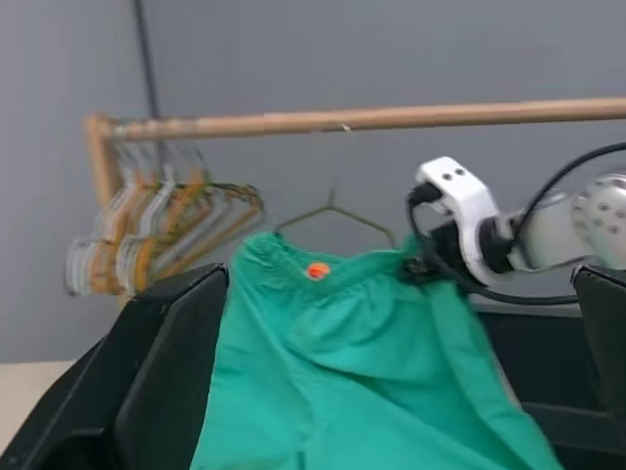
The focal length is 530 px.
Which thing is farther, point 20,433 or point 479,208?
point 479,208

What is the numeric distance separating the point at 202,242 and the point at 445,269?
364 mm

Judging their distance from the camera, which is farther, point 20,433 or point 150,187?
point 150,187

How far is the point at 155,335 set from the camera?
7.1cm

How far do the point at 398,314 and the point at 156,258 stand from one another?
0.30 metres

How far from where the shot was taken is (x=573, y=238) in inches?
15.18

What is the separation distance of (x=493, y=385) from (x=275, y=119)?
15.71 inches

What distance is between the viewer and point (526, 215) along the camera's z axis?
16.33 inches

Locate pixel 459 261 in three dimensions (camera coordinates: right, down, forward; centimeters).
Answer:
(13.3, 2.4, 46.9)

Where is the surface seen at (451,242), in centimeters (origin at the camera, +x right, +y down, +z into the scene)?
(12.7, 0.7, 47.3)

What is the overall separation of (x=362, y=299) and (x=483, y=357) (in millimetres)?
137

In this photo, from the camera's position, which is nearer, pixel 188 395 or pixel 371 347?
pixel 188 395

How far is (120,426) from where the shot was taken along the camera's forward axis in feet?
0.20

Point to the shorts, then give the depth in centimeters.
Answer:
(378,399), 53.5 centimeters

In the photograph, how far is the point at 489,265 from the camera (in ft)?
1.48

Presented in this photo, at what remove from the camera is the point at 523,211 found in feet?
1.37

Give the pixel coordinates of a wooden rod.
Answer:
(458, 115)

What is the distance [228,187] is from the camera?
756 millimetres

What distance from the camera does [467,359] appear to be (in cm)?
46.1
